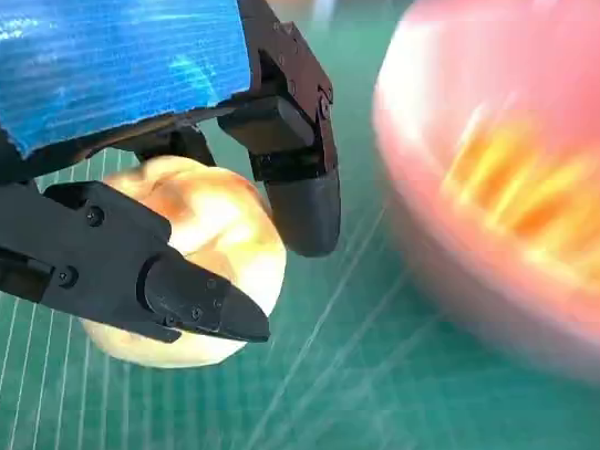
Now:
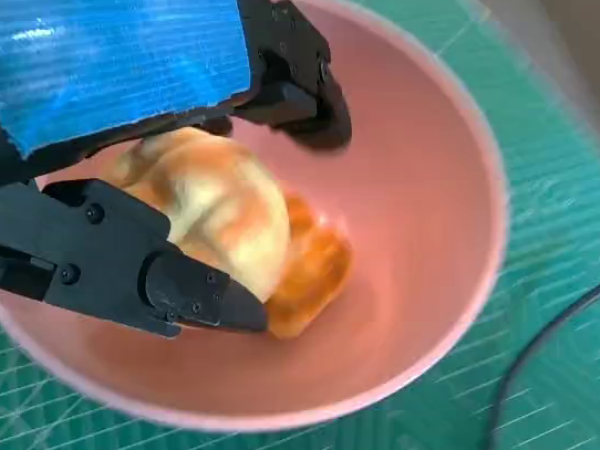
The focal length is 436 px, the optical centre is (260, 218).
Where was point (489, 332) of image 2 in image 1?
out of view
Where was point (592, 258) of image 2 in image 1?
out of view
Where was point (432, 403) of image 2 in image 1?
out of view
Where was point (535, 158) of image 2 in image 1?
out of view
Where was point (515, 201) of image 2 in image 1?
out of view
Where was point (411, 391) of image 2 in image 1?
out of view
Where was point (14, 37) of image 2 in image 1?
on the gripper
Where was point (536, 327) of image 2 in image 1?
out of view
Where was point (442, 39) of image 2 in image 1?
out of view
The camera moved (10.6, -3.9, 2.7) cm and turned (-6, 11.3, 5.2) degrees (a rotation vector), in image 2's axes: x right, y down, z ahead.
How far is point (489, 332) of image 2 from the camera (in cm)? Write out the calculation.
In image 1: out of view, so can't triangulate
Depth by eye ≈ 24.3 cm
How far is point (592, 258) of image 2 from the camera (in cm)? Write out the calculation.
In image 1: out of view, so can't triangulate
Depth by eye ≈ 27.7 cm
